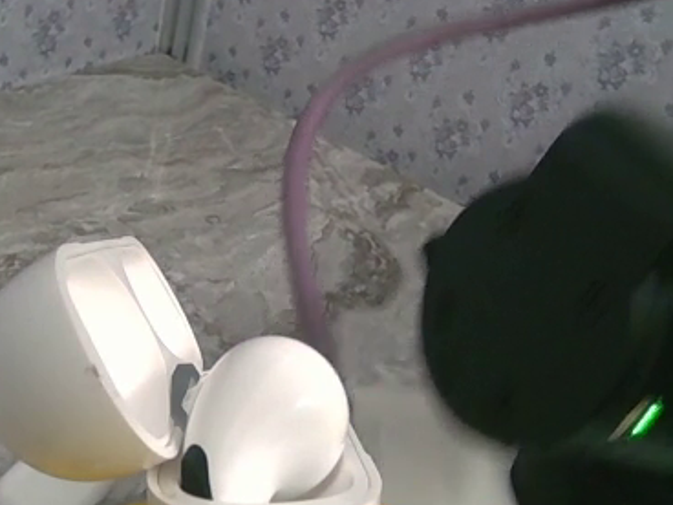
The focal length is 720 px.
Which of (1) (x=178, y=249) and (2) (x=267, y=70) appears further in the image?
(2) (x=267, y=70)

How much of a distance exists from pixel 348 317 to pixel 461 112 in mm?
333

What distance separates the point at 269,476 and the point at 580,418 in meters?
0.085

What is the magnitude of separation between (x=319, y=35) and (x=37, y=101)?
0.324 meters

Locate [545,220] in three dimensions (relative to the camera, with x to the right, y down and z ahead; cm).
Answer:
(4.0, -0.6, 14.6)

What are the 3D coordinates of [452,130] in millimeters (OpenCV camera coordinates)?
(120, -128, 787)

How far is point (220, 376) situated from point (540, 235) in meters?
0.095

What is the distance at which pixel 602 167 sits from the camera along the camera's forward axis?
139mm

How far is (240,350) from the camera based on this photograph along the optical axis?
6.9 cm

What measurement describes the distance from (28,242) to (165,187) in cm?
14.2

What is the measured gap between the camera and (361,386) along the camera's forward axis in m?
0.475

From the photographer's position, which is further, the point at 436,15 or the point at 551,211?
the point at 436,15

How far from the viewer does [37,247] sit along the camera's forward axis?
1.609 feet

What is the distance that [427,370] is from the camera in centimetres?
16.2

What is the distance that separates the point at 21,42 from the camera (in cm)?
69.0

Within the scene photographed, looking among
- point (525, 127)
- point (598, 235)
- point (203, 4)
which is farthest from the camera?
point (203, 4)

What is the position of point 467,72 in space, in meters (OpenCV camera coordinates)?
(0.130, -0.182, 0.758)

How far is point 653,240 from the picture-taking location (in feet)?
0.416

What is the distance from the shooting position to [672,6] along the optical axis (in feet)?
2.155

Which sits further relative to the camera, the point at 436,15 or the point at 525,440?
the point at 436,15

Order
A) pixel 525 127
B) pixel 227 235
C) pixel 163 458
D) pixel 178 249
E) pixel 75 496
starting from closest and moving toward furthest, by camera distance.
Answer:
1. pixel 163 458
2. pixel 75 496
3. pixel 178 249
4. pixel 227 235
5. pixel 525 127

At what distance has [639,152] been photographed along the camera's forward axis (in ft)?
0.447

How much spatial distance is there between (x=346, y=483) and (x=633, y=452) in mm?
103
